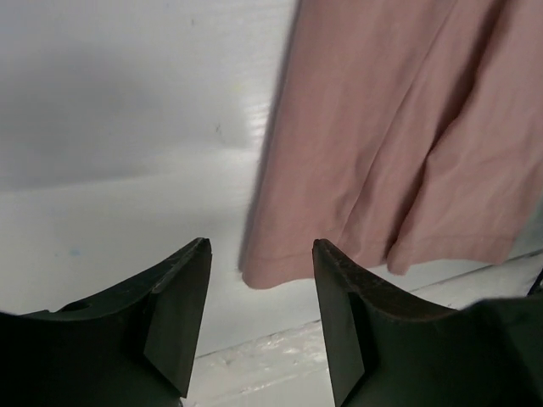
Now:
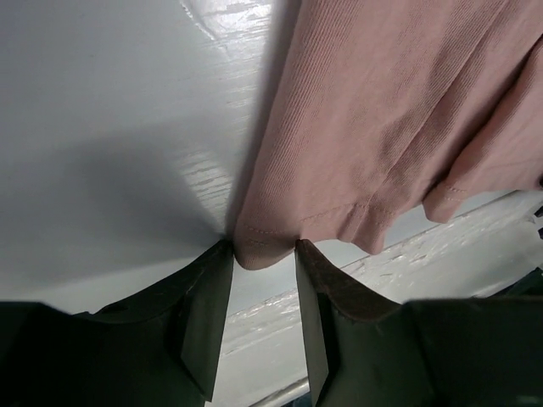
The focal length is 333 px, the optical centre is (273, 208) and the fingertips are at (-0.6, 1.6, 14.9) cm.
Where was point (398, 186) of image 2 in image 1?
[350, 240]
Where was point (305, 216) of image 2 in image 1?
[287, 254]
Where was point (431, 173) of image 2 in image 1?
[383, 237]
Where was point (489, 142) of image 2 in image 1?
[414, 214]
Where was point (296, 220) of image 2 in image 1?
[281, 256]
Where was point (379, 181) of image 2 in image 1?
[338, 235]
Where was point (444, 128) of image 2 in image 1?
[368, 201]
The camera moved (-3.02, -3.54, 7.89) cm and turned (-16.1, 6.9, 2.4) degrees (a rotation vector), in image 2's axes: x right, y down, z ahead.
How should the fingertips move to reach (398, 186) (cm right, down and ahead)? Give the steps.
Match in image 1: (350, 240)
Lens distortion: small
Without the rotation = (350, 240) rotated by (16.1, -6.9, -2.4) degrees = (309, 143)
Disparity in x = 309 - 398 = -89 px
Pixels from centre = 309 - 273 = 36 px
Depth = (focal length * move right - pixels from centre * move ahead) / disparity = (333 * (-3.02) - 36 * 7.89) / (-89) = (-1005.66 - 284.04) / (-89) = -1289.7 / (-89) = 14.5 cm
Right of the camera = (x - centre x) * depth / focal length = (398 - 273) * 14.5 / 333 = 5.4 cm
Down from the camera = (y - centre y) * depth / focal length = (186 - 208) * 14.5 / 333 = -1.0 cm
Offset = (right, down, depth) - fingertips = (5.4, -1.0, 14.5) - (-0.6, 1.6, 14.9) = (6.0, -2.6, -0.4) cm
Is that point where the fingertips would close? no
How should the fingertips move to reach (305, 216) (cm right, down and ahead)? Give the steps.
Match in image 1: (287, 254)
Lens distortion: small
Without the rotation = (287, 254) rotated by (16.1, -6.9, -2.4) degrees = (247, 160)
Disparity in x = 247 - 305 = -58 px
Pixels from centre = 247 - 273 = -26 px
Depth = (focal length * move right - pixels from centre * move ahead) / disparity = (333 * (-3.02) - (-26) * 7.89) / (-58) = (-1005.66 - (-205.14)) / (-58) = -800.52 / (-58) = 13.8 cm
Right of the camera = (x - centre x) * depth / focal length = (305 - 273) * 13.8 / 333 = 1.3 cm
Down from the camera = (y - centre y) * depth / focal length = (216 - 208) * 13.8 / 333 = 0.3 cm
Offset = (right, down, depth) - fingertips = (1.3, 0.3, 13.8) - (-0.6, 1.6, 14.9) = (1.9, -1.3, -1.1) cm
Is that point where the fingertips would close? maybe
